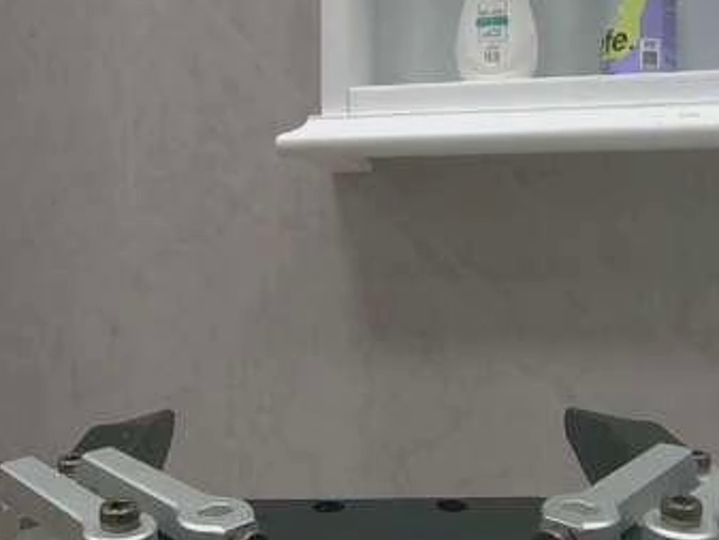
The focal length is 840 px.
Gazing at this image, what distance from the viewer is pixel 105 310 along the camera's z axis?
2.099 ft

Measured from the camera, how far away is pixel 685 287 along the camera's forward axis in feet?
1.79

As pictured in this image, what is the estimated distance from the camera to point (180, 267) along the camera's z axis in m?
0.63

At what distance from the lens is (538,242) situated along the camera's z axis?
56.6 cm

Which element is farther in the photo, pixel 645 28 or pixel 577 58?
pixel 577 58

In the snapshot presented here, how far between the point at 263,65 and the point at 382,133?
181 mm

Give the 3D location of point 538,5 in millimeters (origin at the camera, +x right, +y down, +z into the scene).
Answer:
(122, -180, 563)

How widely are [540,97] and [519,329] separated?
16.8 centimetres

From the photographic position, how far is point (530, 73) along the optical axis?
0.50 m

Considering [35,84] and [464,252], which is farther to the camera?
[35,84]

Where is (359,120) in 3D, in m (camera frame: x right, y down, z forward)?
(0.000, -0.086, 0.482)

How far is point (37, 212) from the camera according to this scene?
0.65m

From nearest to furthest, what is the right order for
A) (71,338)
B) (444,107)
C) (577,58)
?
(444,107) → (577,58) → (71,338)

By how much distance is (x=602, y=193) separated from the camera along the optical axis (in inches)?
21.90

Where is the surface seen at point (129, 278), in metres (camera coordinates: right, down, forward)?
(-0.177, 0.007, 0.635)

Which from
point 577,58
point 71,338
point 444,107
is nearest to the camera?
point 444,107

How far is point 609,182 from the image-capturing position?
55.6 cm

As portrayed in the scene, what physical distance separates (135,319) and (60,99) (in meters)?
0.18

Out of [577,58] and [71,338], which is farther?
[71,338]

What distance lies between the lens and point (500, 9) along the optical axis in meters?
0.49

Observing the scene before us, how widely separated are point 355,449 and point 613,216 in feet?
0.78

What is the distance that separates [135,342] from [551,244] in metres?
0.32

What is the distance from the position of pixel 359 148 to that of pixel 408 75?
0.13 m
